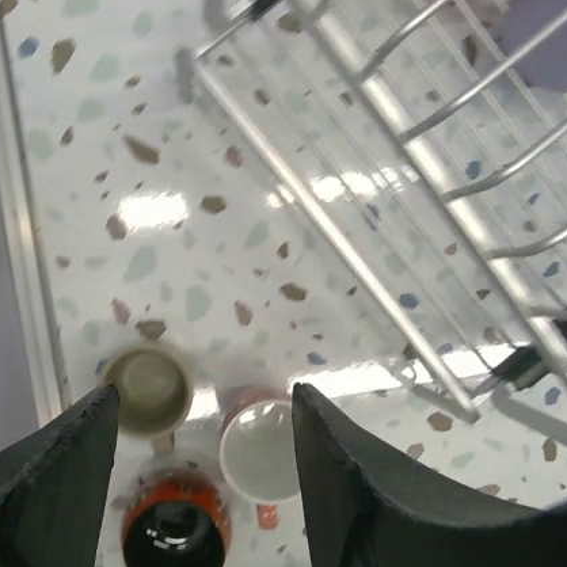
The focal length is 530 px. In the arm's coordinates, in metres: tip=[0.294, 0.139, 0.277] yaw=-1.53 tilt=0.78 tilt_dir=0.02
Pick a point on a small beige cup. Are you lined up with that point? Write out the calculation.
Small beige cup: at (152, 380)
Where the gripper would land if lowered straight down: (213, 315)
Error right in the image ≈ -0.046 m
Error up in the image ≈ -0.049 m
Image right, in the arm's axes = (cos(yaw), sin(yaw)) = (cos(-1.53), sin(-1.53)) = (0.041, -0.999)
Image up, in the arm's axes = (-sin(yaw), cos(yaw)) = (0.999, 0.041)
Move = error right × image right + error up × image up = -0.046 × (0.041, -0.999) + (-0.049) × (0.999, 0.041) = (-0.051, 0.044) m
Target = tip + move = (0.294, 0.139) + (-0.051, 0.044) = (0.243, 0.183) m
Distance to move = √((-0.051)² + 0.044²) = 0.067 m
Lined up (within 0.02 m)? 0.067 ≥ 0.02, so no
